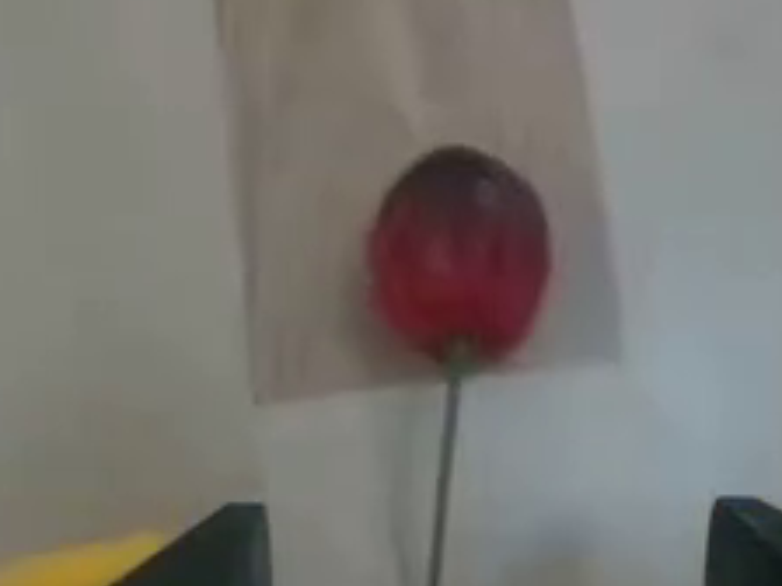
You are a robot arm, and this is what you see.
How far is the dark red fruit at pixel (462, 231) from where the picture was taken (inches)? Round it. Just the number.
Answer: 5
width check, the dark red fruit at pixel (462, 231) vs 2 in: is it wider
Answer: no
